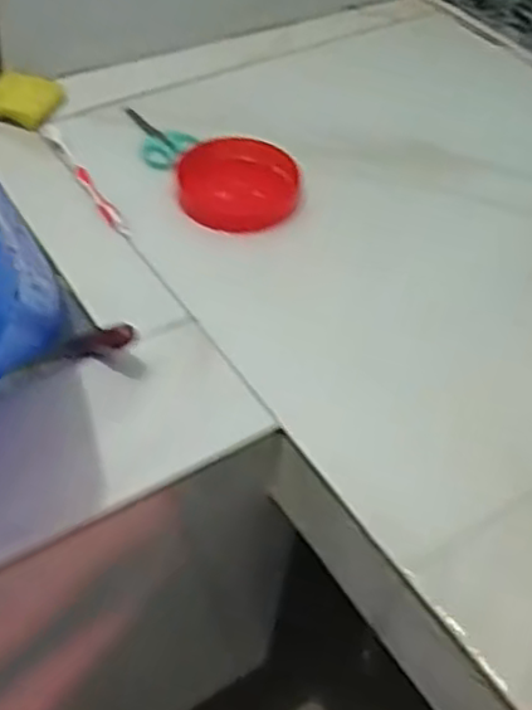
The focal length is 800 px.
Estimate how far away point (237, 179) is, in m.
0.776
